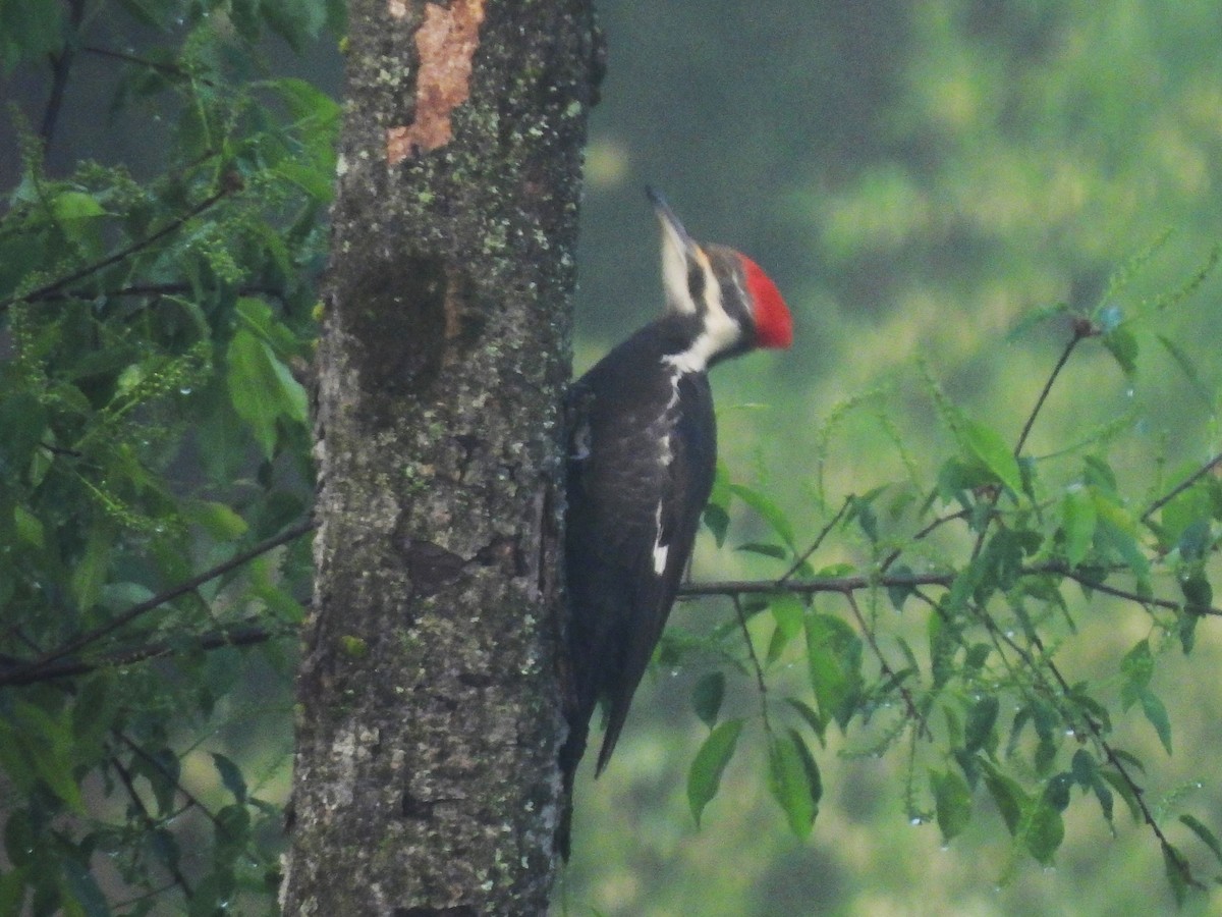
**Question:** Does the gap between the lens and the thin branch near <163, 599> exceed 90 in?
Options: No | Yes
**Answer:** No

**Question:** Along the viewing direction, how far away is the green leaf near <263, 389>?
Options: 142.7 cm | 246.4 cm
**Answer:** 142.7 cm

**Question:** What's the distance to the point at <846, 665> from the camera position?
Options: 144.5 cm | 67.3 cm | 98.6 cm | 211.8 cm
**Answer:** 144.5 cm

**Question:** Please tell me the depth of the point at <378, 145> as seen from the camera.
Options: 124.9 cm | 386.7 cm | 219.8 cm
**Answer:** 124.9 cm

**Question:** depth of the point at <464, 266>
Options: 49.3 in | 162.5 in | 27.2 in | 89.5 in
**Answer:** 49.3 in

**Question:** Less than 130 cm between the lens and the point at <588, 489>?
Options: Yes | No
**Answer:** No

